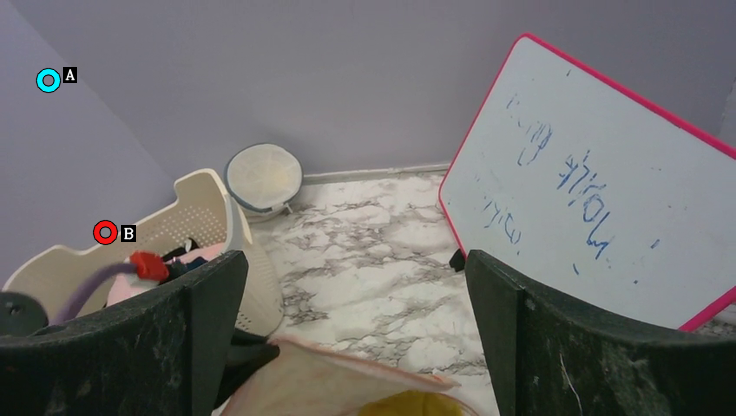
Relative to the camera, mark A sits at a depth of 0.761 m.
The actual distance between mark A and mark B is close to 0.335 m.
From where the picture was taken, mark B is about 0.851 m away.
